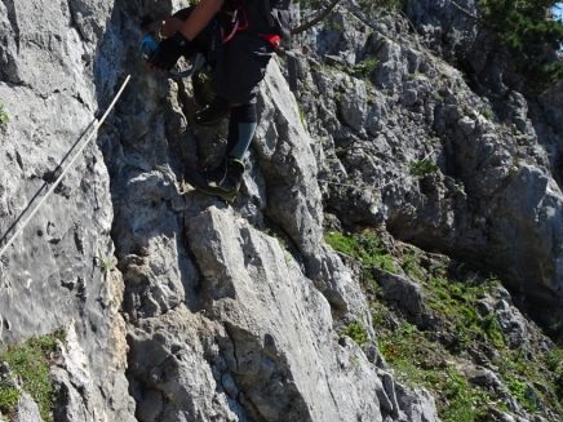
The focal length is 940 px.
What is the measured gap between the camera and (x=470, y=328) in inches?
710

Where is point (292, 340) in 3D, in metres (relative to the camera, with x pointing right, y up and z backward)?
(0.10, -1.24, -9.25)

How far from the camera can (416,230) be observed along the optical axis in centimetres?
1959

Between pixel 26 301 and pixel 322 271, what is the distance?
223 inches

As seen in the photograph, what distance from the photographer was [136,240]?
815 cm

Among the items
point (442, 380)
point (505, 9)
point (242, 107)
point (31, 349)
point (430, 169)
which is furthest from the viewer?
point (505, 9)

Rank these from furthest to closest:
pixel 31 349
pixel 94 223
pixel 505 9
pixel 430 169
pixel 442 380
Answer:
pixel 505 9
pixel 430 169
pixel 442 380
pixel 94 223
pixel 31 349

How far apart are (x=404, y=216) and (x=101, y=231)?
40.3ft

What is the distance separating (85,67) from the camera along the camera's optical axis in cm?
772

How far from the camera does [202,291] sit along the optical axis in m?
8.59

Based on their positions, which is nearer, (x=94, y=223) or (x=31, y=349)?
(x=31, y=349)

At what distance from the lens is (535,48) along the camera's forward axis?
25.8 meters

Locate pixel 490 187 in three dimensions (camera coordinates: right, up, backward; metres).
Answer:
(4.55, 0.53, -21.19)

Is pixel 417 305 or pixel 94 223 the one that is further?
pixel 417 305

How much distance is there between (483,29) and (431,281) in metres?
9.71

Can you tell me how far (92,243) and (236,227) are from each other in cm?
217

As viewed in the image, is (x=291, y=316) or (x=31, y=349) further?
(x=291, y=316)

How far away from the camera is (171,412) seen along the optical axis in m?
7.67

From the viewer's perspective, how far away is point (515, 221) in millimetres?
21049

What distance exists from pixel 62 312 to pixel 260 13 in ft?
11.6

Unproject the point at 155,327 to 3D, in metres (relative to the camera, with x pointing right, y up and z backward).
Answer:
(-1.05, -0.96, -7.85)

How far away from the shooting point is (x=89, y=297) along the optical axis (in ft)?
23.5

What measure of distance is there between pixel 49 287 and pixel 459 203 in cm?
1505
